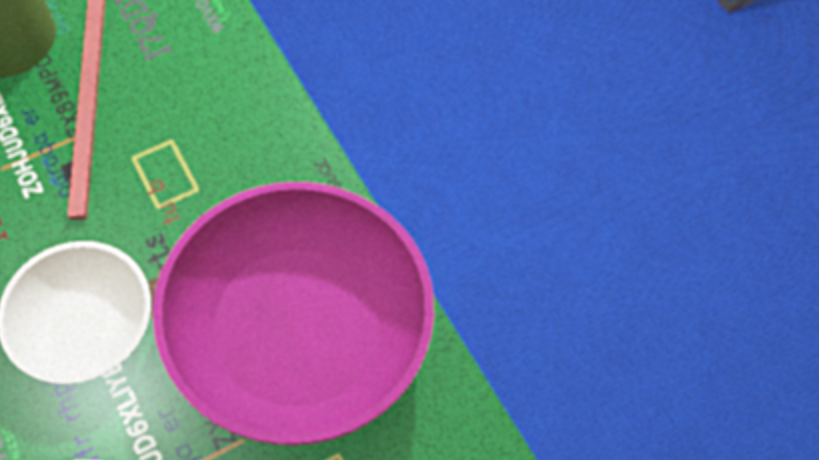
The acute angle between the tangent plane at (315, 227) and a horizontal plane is 41 deg.
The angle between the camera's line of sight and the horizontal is 63 deg.
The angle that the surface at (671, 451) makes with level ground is 0 deg.
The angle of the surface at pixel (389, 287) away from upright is 53 deg.
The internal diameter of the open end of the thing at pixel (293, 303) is 14.5 cm.
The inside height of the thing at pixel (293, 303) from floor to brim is 3.4 cm.
